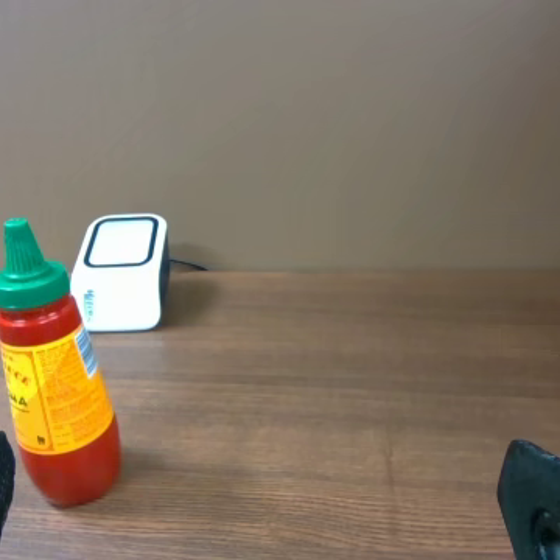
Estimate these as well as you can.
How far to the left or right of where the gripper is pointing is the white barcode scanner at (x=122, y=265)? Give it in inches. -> Measured sideways from the fingers, the position of the white barcode scanner at (x=122, y=265) is 5.5 in to the left.
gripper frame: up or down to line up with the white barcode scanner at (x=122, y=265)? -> In the tool frame, pointing straight at the white barcode scanner at (x=122, y=265) requires the gripper to move down.
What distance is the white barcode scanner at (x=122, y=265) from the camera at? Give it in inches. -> The camera sees the white barcode scanner at (x=122, y=265) at a depth of 20.3 in.
